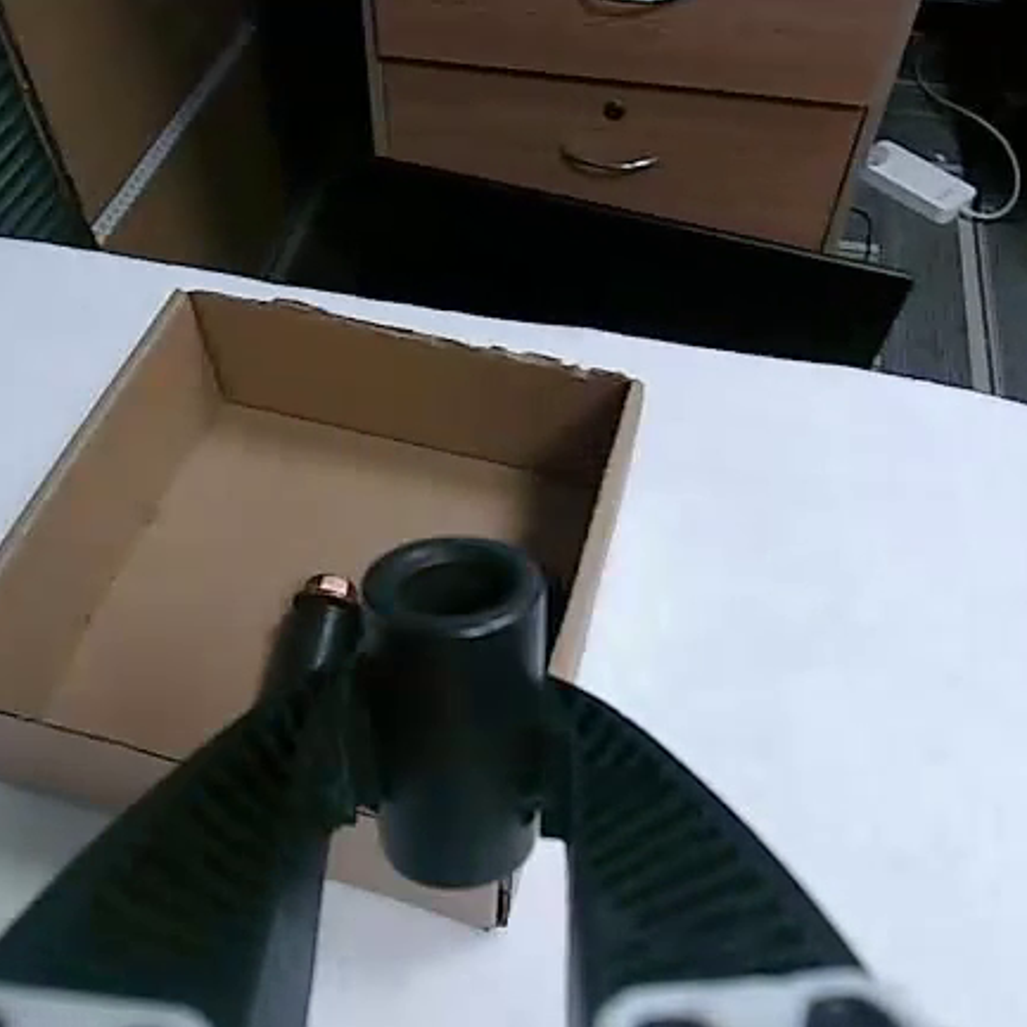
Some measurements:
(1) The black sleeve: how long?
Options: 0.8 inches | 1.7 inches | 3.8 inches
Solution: 1.7 inches
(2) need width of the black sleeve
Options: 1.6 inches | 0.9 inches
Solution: 0.9 inches
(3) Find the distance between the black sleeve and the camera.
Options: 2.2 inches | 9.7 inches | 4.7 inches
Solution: 4.7 inches
